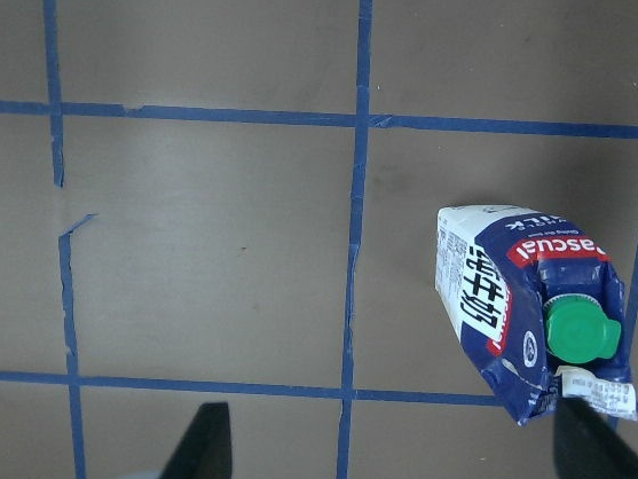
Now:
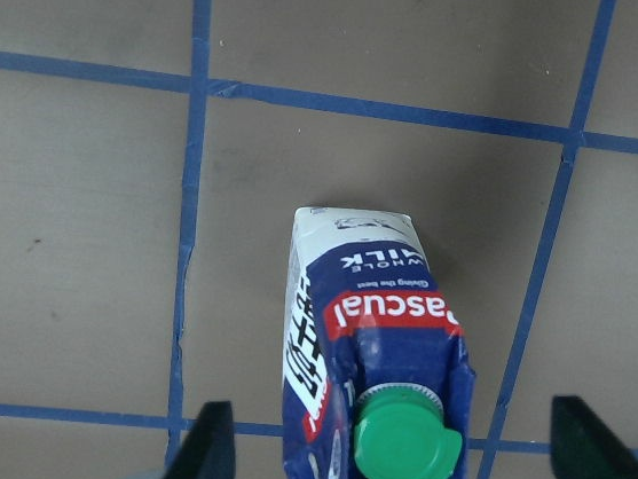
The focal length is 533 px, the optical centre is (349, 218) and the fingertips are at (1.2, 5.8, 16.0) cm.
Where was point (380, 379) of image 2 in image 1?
[557, 292]
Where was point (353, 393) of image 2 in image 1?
[541, 300]
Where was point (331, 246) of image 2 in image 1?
[492, 221]
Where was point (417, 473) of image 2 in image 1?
[591, 352]
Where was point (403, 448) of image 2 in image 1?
[581, 333]
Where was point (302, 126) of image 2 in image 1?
[442, 144]
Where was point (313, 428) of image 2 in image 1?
[498, 347]
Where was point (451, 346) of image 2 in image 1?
[603, 268]
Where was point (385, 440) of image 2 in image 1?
[567, 328]
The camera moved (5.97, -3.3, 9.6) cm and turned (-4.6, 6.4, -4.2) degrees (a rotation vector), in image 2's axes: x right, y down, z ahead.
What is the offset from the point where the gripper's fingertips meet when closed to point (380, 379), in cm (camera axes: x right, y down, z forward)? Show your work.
Same point in image 1: (557, 292)
Lens distortion: small
Without the rotation = (557, 292) rotated by (4.6, -6.4, 4.2) degrees = (485, 259)
Parallax in y = 259 − 379 = -120 px
Pixels from centre = 259 − 218 = 41 px
Depth = (focal length × move down − pixels from centre × move ahead) / parallax = (533 × (-3.3) − 41 × 9.6) / (-120) = (-1758.9 − 393.6) / (-120) = -2152.5 / (-120) = 17.9 cm
Right of the camera = (x − centre x) × depth / focal length = (380 − 349) × 17.9 / 533 = 1.0 cm
Down from the camera = (y − centre y) × depth / focal length = (379 − 218) × 17.9 / 533 = 5.4 cm
From the fingertips = (right, down, depth) − fingertips = (1.0, 5.4, 17.9) − (1.2, 5.8, 16.0) = (-0.2, -0.4, 1.9) cm
Between the fingers? no
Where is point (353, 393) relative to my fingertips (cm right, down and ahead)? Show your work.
Same point in image 1: (541, 300)
Lens distortion: small
Without the rotation = (541, 300) rotated by (4.6, -6.4, 4.2) degrees = (470, 266)
Parallax in y = 266 − 393 = -127 px
Pixels from centre = 266 − 218 = 48 px
Depth = (focal length × move down − pixels from centre × move ahead) / parallax = (533 × (-3.3) − 48 × 9.6) / (-127) = (-1758.9 − 460.8) / (-127) = -2219.7 / (-127) = 17.5 cm
Right of the camera = (x − centre x) × depth / focal length = (353 − 349) × 17.5 / 533 = 0.1 cm
Down from the camera = (y − centre y) × depth / focal length = (393 − 218) × 17.5 / 533 = 5.7 cm
From the fingertips = (right, down, depth) − fingertips = (0.1, 5.7, 17.5) − (1.2, 5.8, 16.0) = (-1.1, -0.1, 1.5) cm
Between the fingers? maybe
